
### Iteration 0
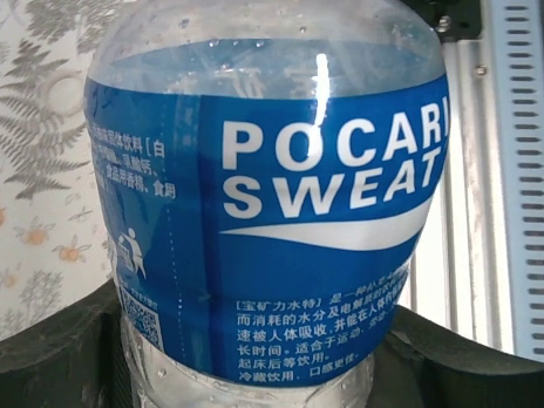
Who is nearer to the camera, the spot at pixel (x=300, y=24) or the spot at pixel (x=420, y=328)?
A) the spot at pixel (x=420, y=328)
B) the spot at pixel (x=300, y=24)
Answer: B) the spot at pixel (x=300, y=24)

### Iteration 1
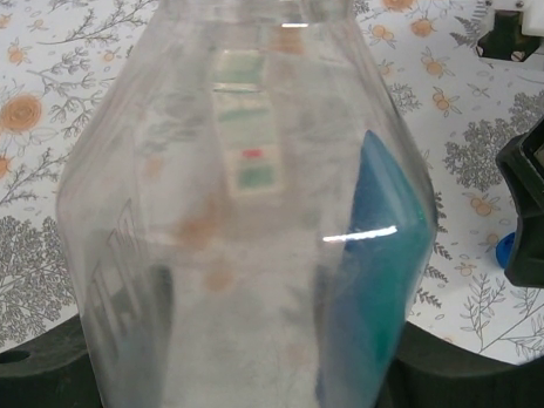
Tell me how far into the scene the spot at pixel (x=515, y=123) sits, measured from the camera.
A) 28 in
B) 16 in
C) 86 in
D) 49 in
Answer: B) 16 in
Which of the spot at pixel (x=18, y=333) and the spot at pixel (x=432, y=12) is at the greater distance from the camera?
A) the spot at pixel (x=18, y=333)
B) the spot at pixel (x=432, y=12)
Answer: B) the spot at pixel (x=432, y=12)
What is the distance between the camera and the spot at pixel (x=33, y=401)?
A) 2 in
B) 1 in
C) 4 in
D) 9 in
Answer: A) 2 in
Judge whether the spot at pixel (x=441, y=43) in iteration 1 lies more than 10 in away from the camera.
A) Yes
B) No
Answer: A) Yes

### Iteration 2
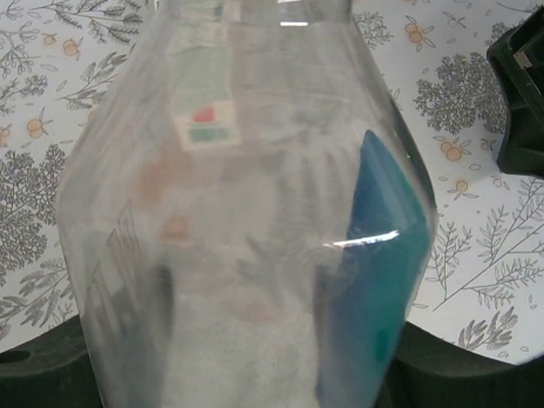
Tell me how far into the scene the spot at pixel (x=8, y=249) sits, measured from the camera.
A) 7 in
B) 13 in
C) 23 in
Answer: B) 13 in
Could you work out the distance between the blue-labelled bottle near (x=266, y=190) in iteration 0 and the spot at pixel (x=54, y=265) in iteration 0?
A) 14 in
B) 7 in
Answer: A) 14 in

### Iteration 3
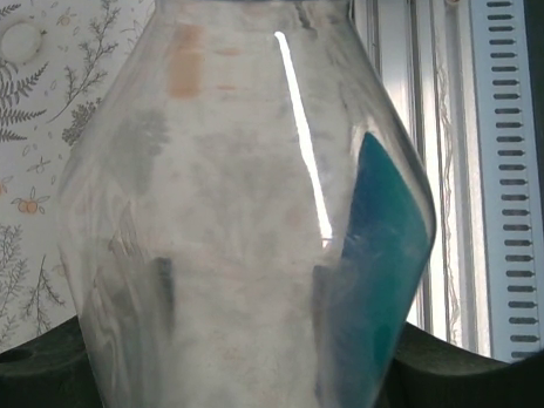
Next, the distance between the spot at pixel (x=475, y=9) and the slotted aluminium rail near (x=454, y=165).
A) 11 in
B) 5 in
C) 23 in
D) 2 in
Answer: B) 5 in
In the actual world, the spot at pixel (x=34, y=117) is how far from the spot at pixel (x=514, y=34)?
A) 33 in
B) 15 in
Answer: B) 15 in
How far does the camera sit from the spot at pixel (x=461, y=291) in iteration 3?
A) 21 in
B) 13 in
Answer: B) 13 in
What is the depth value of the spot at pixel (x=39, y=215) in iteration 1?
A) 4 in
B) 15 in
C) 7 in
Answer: B) 15 in
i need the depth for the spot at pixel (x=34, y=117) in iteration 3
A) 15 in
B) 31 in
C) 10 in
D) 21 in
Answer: A) 15 in
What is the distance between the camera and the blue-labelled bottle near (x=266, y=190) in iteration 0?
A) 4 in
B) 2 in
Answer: B) 2 in
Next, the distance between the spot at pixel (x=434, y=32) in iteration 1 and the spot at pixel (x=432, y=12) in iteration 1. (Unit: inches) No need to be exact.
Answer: 1 in
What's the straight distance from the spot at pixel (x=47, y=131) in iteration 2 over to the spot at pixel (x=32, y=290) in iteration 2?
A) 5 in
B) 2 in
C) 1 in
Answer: A) 5 in
